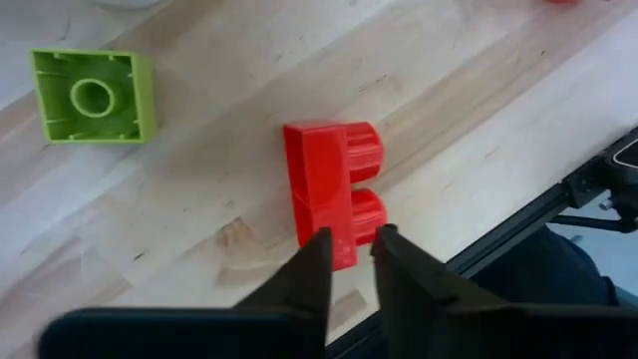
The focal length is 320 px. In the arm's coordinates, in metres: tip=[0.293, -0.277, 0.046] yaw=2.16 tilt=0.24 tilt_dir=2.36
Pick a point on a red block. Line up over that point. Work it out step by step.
Red block: at (321, 189)
Where the gripper would land: (333, 212)
Error right in the picture ≈ -0.004 m
Error up in the picture ≈ 0.010 m
Picture right, in the arm's axes = (cos(yaw), sin(yaw)) = (cos(2.16), sin(2.16)) = (-0.556, 0.831)
Picture up, in the arm's axes = (-sin(yaw), cos(yaw)) = (-0.831, -0.556)
Move = error right * picture right + error up * picture up = -0.004 * (-0.556, 0.831) + 0.010 * (-0.831, -0.556) = (-0.006, -0.009) m
Target = tip + move = (0.293, -0.277) + (-0.006, -0.009) = (0.287, -0.286) m
Length of the move = sqrt((-0.006)^2 + (-0.009)^2) = 0.011 m
Already lined up (within 0.02 m)? 0.011 < 0.02, so yes
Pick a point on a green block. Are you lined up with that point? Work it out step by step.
Green block: at (94, 97)
Where the gripper would land: (333, 212)
Error right in the picture ≈ -0.086 m
Error up in the picture ≈ 0.046 m
Picture right, in the arm's axes = (cos(yaw), sin(yaw)) = (cos(2.16), sin(2.16)) = (-0.556, 0.831)
Picture up, in the arm's axes = (-sin(yaw), cos(yaw)) = (-0.831, -0.556)
Move = error right * picture right + error up * picture up = -0.086 * (-0.556, 0.831) + 0.046 * (-0.831, -0.556) = (0.010, -0.097) m
Target = tip + move = (0.293, -0.277) + (0.010, -0.097) = (0.303, -0.374) m
Length of the move = sqrt(0.010^2 + (-0.097)^2) = 0.098 m
Lined up (within 0.02 m)? 0.098 >= 0.02, so no
